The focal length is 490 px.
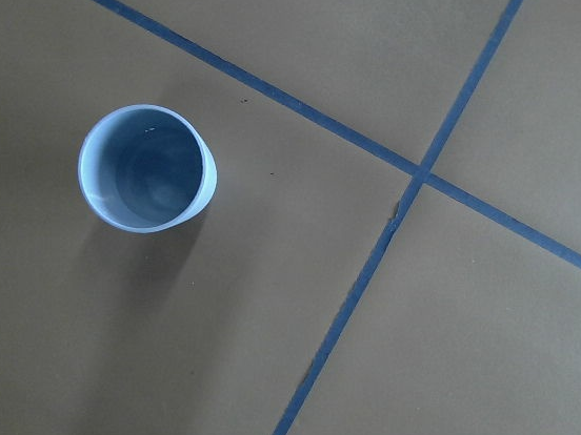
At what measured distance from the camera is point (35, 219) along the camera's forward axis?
40.5 centimetres

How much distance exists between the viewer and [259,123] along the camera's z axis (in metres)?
0.404

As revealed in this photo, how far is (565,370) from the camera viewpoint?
40.4 cm

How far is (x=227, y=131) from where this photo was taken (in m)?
0.404

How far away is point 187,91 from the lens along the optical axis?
404mm

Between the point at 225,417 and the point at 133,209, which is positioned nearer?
the point at 133,209

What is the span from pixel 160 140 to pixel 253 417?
0.238 m

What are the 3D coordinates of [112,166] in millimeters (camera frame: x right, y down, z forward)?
(-125, -36, 344)

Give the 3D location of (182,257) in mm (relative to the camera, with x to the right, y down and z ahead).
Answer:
(-89, 33, 405)

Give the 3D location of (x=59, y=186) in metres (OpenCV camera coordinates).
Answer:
(-0.189, -0.026, 0.405)

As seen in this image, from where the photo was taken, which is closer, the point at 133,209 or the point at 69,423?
the point at 133,209

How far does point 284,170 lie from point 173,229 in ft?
0.342

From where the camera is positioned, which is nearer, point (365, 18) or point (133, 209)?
point (133, 209)

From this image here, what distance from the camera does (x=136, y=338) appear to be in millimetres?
405

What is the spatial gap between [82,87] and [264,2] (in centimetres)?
16.6

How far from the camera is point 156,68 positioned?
40.4 centimetres

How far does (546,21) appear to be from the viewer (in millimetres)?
400

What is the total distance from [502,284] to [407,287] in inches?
3.14

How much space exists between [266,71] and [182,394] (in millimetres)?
275

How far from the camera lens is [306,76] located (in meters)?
0.402

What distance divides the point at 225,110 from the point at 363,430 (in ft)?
0.947
